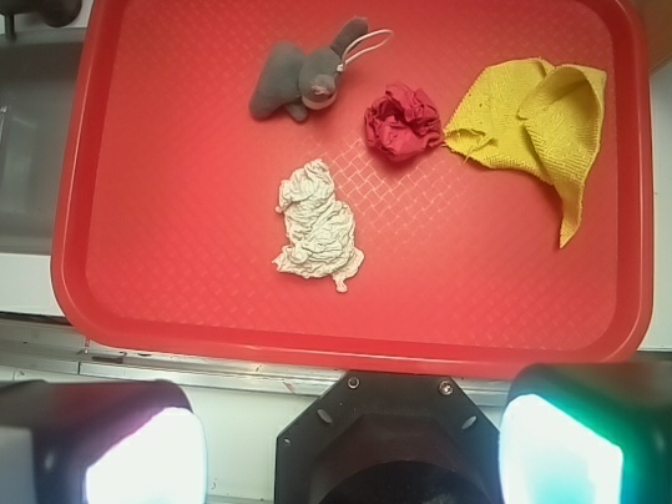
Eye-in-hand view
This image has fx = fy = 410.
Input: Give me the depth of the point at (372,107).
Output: 27.1 centimeters.
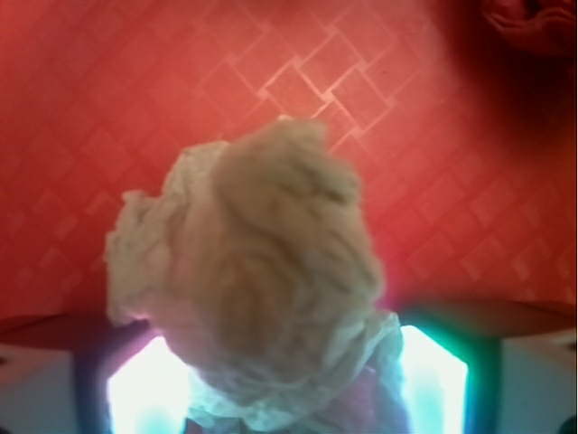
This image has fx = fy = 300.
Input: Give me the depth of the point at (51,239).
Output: 6.1 centimeters.
